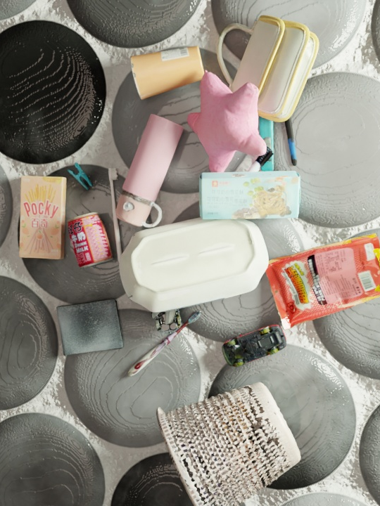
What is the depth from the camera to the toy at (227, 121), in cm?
110.6
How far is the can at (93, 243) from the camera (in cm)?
119.7
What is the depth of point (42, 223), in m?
1.218
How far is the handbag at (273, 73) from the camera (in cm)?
112.5
